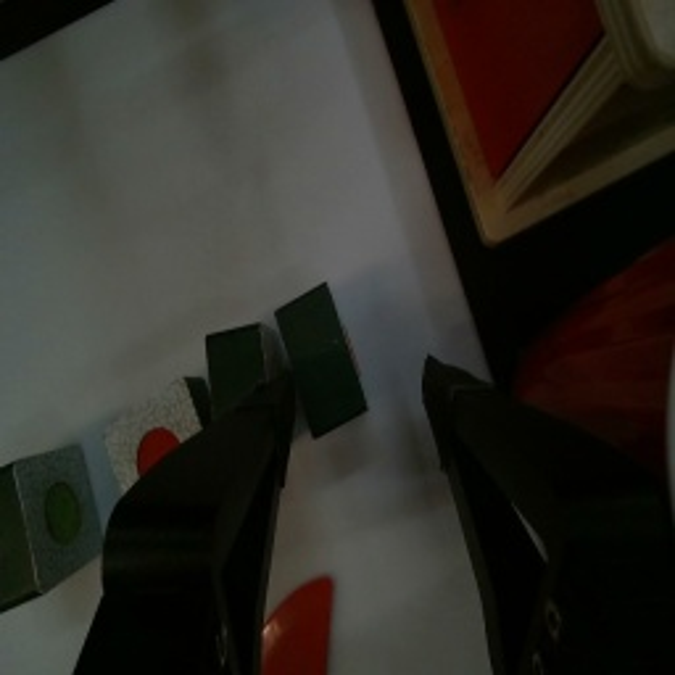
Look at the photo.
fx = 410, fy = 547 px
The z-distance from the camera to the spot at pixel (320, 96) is 18 cm.
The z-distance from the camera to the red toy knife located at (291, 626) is 17 cm.
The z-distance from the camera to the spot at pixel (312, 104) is 18 cm.
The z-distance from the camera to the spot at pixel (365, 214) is 18 cm.
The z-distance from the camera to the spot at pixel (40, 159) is 19 cm.
